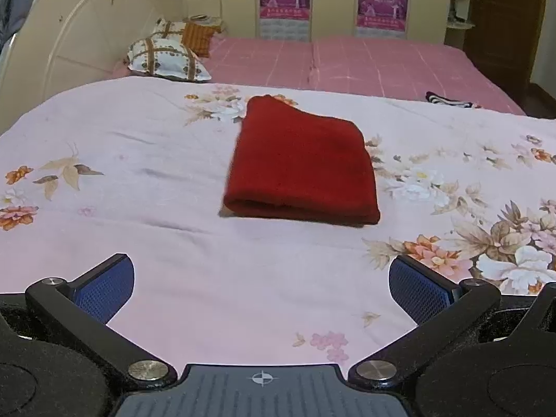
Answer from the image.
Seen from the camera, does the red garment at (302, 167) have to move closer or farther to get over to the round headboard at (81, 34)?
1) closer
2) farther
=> 2) farther
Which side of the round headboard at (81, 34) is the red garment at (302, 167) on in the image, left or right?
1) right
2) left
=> 1) right
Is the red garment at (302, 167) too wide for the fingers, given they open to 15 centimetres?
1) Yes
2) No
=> 1) Yes
